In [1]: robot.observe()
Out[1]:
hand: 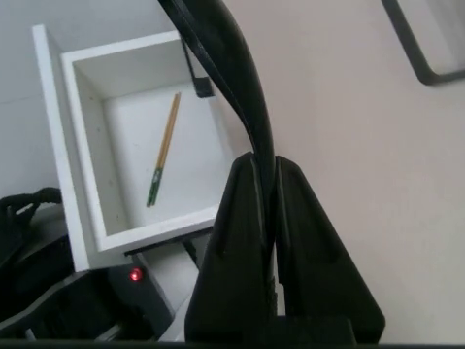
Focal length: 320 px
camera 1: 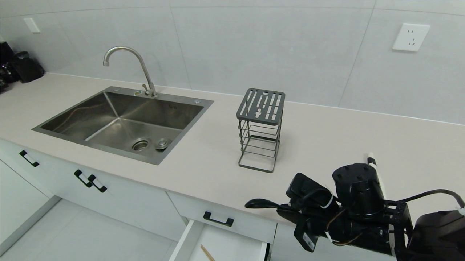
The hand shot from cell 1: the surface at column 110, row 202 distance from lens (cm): 53.0
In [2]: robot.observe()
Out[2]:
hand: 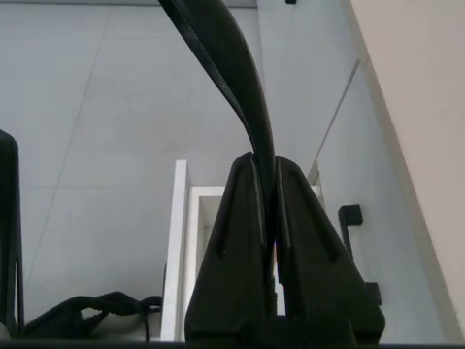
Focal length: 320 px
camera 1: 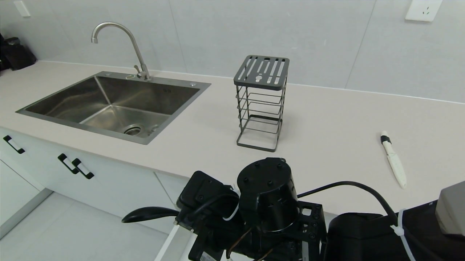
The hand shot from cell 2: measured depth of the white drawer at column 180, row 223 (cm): 46.9
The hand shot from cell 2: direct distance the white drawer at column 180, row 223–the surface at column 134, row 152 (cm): 78.6
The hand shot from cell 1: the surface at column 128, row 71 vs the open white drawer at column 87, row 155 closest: open white drawer at column 87, row 155
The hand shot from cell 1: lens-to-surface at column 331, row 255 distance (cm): 7.9
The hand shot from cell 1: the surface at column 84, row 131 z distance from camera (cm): 50.1
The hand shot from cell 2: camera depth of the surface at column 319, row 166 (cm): 49.7
